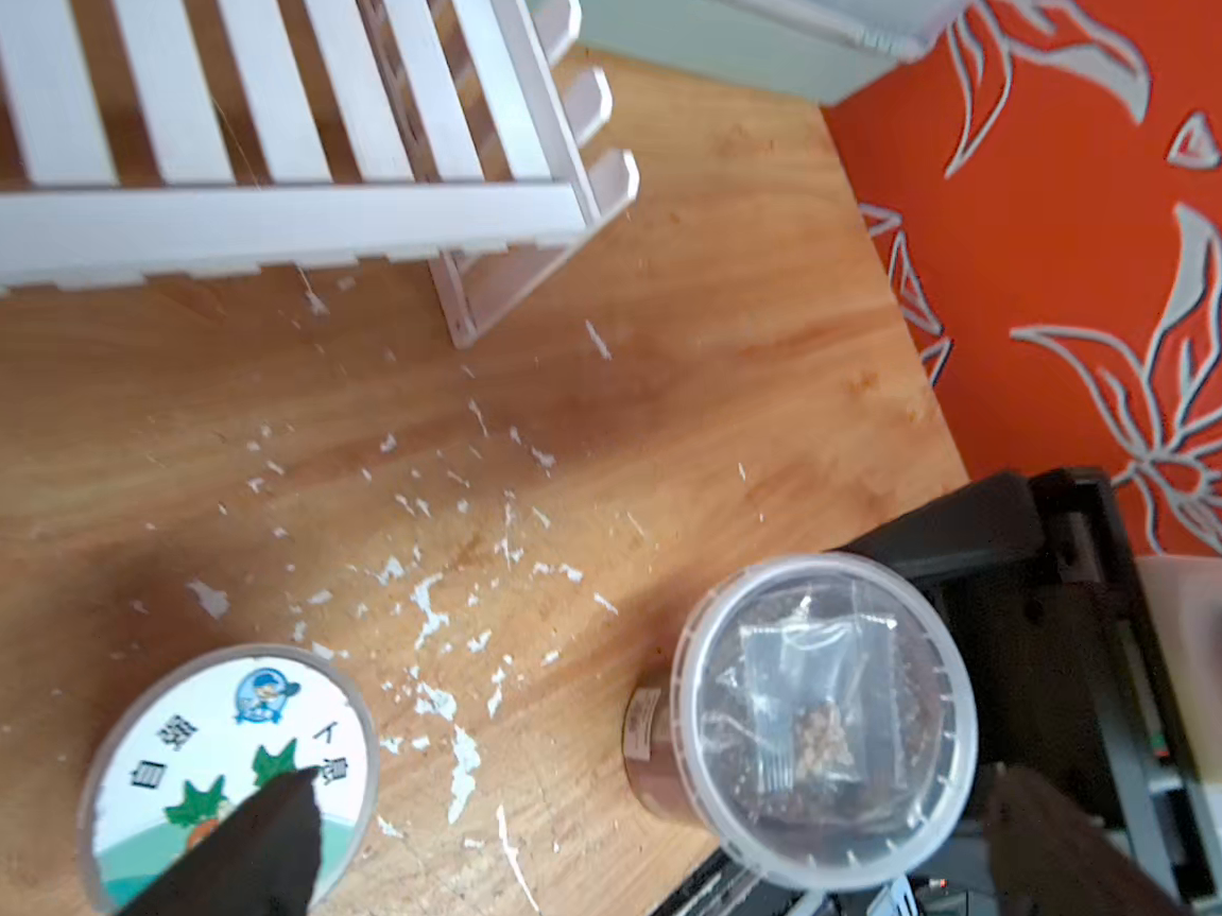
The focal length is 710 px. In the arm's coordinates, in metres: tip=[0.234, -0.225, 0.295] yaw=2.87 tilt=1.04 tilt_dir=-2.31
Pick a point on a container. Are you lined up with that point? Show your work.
Container: pixel (248, 714)
Spot straight below the gripper: (249, 757)
Offset right in the picture: about -0.017 m
Offset up in the picture: about 0.014 m
Picture right, in the arm's axes = (cos(yaw), sin(yaw)) = (cos(2.87), sin(2.87)) = (-0.963, 0.268)
Picture up, in the arm's axes = (-sin(yaw), cos(yaw)) = (-0.268, -0.963)
Move = offset right * picture right + offset up * picture up = -0.017 * (-0.963, 0.268) + 0.014 * (-0.268, -0.963) = (0.013, -0.018) m
New position = tip + move = (0.234, -0.225) + (0.013, -0.018) = (0.247, -0.243) m
Distance to move = sqrt(0.013^2 + (-0.018)^2) = 0.022 m
Lined up (within 0.02 m)? 0.022 >= 0.02, so no
